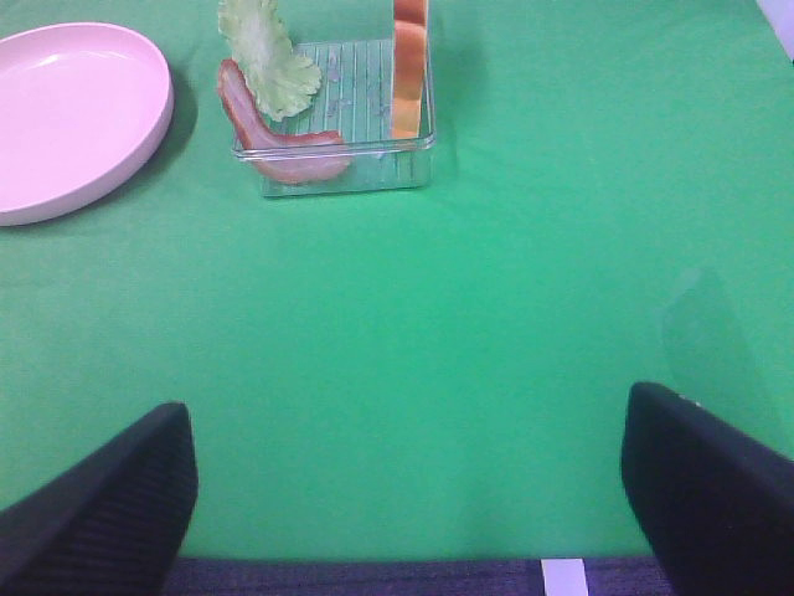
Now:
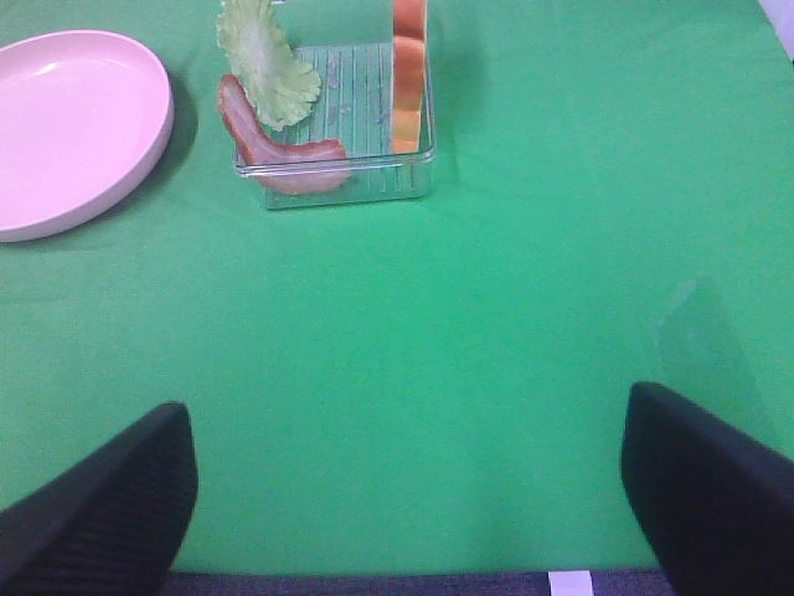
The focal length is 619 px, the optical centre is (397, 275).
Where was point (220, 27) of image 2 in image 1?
[221, 15]
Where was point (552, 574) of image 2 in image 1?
[545, 562]
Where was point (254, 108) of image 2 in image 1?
[254, 96]
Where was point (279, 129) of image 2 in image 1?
[279, 120]
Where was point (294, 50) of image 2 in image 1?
[295, 45]
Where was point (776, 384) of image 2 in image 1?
[778, 374]
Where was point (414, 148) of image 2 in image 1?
[415, 135]
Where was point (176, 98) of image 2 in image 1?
[176, 89]
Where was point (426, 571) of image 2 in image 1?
[421, 559]
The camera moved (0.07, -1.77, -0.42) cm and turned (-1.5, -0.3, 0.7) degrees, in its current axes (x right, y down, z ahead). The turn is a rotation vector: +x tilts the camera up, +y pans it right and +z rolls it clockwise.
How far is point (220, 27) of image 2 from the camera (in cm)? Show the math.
In image 1: (221, 15)
Lens distortion: small
With the camera's turn undone = (221, 15) rotated by (1.5, 0.3, -0.7) degrees = (219, -2)
Shift in y = -2 - 27 = -29 px
Pixels from centre = -2 - 275 = -277 px
Depth = (focal length · move down - pixels from centre · move ahead) / shift = (619 · (-1.77) - (-277) · (-0.42)) / (-29) = (-1095.63 - 116.34) / (-29) = -1211.97 / (-29) = 41.8 cm
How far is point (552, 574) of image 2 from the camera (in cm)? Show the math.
In image 1: (545, 562)
Lens distortion: small
With the camera's turn undone = (545, 562) rotated by (1.5, 0.3, -0.7) degrees = (550, 541)
Shift in y = 541 - 574 = -33 px
Pixels from centre = 541 - 275 = 266 px
Depth = (focal length · move down - pixels from centre · move ahead) / shift = (619 · (-1.77) - 266 · (-0.42)) / (-33) = (-1095.63 - (-111.72)) / (-33) = -983.91 / (-33) = 29.8 cm
